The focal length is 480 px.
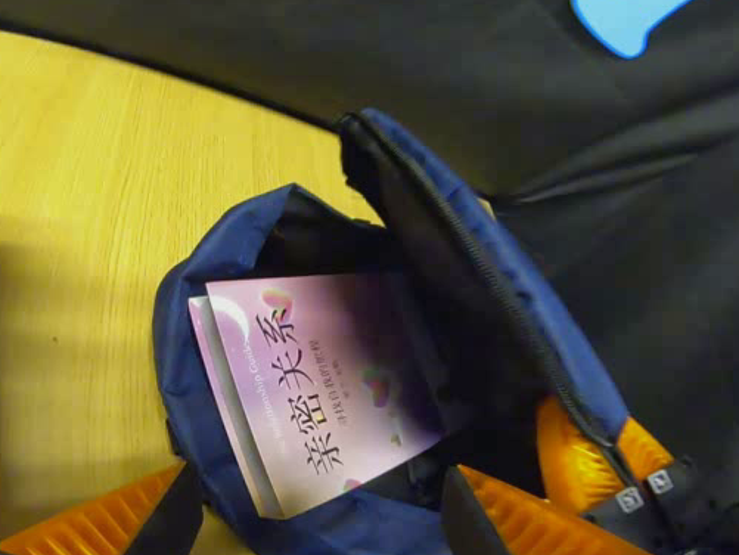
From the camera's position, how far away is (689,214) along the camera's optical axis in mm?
444

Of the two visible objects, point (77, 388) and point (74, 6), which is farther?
point (74, 6)

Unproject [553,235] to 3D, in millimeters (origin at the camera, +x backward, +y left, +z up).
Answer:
(-501, -208, 54)

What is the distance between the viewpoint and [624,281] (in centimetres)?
52.6

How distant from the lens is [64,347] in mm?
262

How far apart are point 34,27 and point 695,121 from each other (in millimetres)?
680

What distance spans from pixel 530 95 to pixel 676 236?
0.881 feet

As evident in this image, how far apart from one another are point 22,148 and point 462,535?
425 mm

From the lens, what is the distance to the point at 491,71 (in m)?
0.369

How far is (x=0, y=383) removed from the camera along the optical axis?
22.1 centimetres

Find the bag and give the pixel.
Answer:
(304,542)

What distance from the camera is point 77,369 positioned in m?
0.262

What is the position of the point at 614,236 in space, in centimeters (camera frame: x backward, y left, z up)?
(-48.7, -28.0, 5.3)

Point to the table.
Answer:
[81,233]

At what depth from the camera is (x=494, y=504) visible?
0.115 meters

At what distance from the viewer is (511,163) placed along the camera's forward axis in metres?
0.449

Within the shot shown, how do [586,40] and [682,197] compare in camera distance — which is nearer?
[586,40]

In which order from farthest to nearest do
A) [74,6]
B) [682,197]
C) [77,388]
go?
[682,197], [74,6], [77,388]

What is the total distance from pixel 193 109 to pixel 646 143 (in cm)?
45.9
